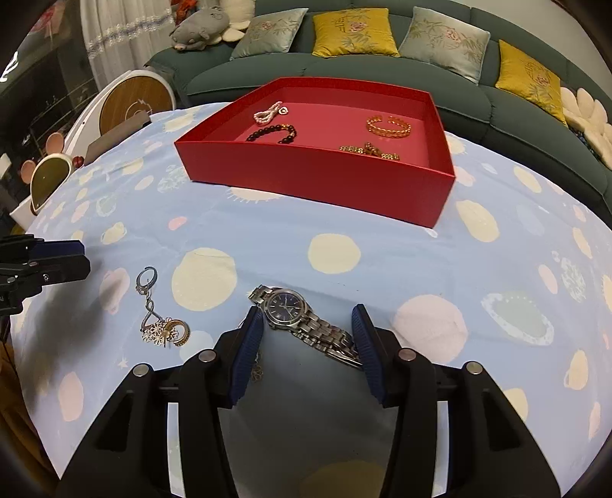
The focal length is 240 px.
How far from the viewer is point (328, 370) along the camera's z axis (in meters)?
0.11

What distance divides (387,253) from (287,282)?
2.72 inches

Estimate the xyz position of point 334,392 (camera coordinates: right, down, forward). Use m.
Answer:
(0.014, 0.072, 0.103)

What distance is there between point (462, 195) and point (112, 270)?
1.089 feet

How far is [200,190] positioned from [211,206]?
0.113 ft

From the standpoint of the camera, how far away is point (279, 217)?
0.590 feet

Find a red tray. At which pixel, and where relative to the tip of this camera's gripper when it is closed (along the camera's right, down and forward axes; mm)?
[306,180], offset (-1, -88, 44)

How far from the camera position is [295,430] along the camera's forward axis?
9.1cm

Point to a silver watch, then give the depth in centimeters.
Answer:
(302,316), 12.7 centimeters

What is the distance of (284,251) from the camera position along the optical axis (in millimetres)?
160

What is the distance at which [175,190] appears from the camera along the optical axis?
0.727 feet

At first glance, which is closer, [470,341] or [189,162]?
[470,341]

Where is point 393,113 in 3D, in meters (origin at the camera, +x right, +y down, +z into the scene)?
(0.133, -0.206, 0.300)

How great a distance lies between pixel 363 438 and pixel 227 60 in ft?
5.42

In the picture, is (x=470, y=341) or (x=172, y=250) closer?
(x=470, y=341)

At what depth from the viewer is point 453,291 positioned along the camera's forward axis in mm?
129

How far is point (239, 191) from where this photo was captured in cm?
20.4

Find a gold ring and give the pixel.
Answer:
(185, 335)

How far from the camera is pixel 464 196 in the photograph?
18.2 cm

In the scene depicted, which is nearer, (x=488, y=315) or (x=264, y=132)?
(x=488, y=315)
